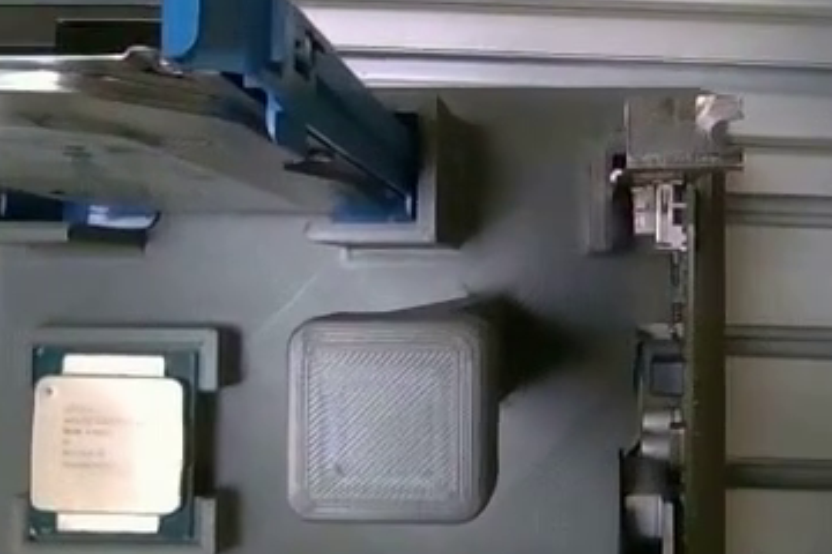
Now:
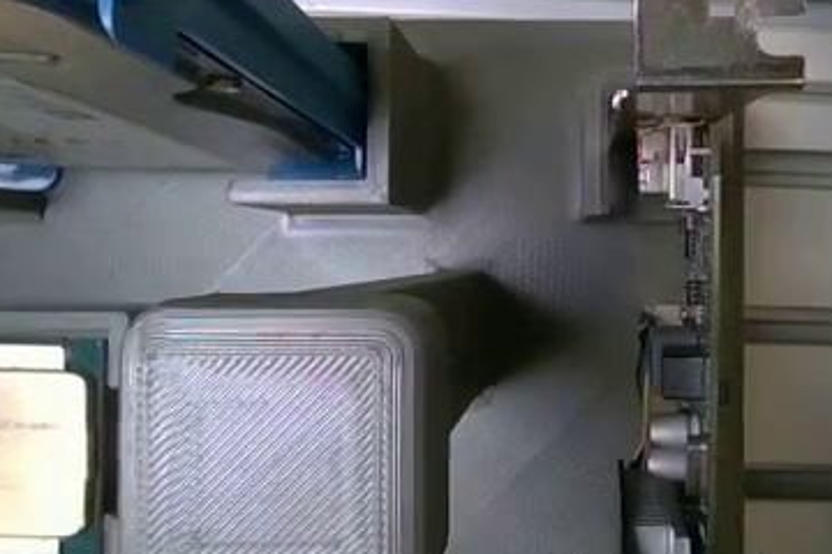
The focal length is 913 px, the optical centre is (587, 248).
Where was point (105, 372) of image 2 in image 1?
[196, 379]
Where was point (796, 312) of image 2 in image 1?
[769, 330]
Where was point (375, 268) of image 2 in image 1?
[418, 293]
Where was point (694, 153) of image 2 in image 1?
[675, 206]
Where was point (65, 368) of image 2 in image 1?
[165, 374]
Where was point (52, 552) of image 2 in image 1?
[152, 527]
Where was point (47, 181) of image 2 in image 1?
[147, 221]
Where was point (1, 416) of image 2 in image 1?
[113, 414]
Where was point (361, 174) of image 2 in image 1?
[411, 217]
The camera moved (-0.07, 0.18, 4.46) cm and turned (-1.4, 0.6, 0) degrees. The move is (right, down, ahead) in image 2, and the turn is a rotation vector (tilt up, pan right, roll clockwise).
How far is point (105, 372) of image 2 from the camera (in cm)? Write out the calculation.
In image 1: (196, 379)
Lens distortion: small
Corrected for the turn = (196, 379) rotated by (1.4, -0.6, 0) degrees = (186, 357)
Disparity in x = 186 - 105 = 81 px
Pixels from centre = 186 - 587 = -401 px
Depth = (focal length * move right - pixels from centre * move ahead) / disparity = (913 * (-0.07) - (-401) * 4.46) / 81 = (-63.91 - (-1788.46)) / 81 = 1724.55 / 81 = 21.3 cm
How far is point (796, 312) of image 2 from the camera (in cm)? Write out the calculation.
In image 1: (769, 330)
Lens distortion: small
Corrected for the turn = (769, 330) rotated by (1.4, -0.6, 0) degrees = (759, 307)
Disparity in x = 759 - 796 = -37 px
Pixels from centre = 759 - 587 = 172 px
Depth = (focal length * move right - pixels from centre * move ahead) / disparity = (913 * (-0.07) - 172 * 4.46) / (-37) = (-63.91 - 767.12) / (-37) = -831.03 / (-37) = 22.5 cm
